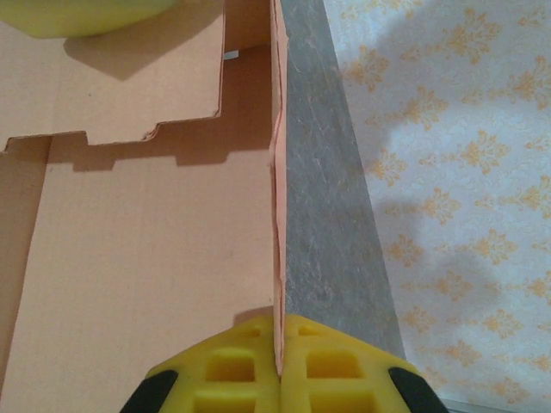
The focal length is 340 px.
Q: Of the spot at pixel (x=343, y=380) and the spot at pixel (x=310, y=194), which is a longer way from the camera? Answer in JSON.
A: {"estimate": "spot at pixel (x=310, y=194)"}
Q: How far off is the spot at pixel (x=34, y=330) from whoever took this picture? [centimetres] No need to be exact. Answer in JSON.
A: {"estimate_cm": 12}
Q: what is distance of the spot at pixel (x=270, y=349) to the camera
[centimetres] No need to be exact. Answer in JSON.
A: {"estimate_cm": 7}
